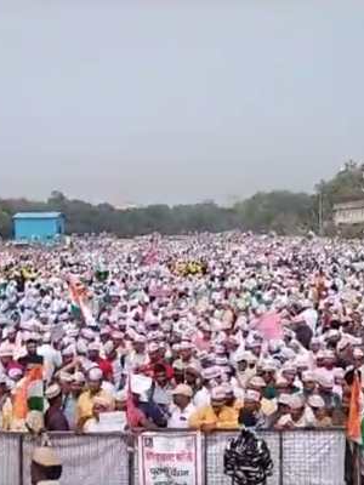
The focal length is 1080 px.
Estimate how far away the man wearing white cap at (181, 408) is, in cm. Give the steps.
Edges: (184, 383), (180, 428)
True size ≈ 39.9 cm
Apparent size = sqrt((184 - 180)^2 + (428 - 383)^2) = 45 px
Distance from the camera = focal length * true size / apparent size = 1080 * 39.9 / 45 = 957.6 cm
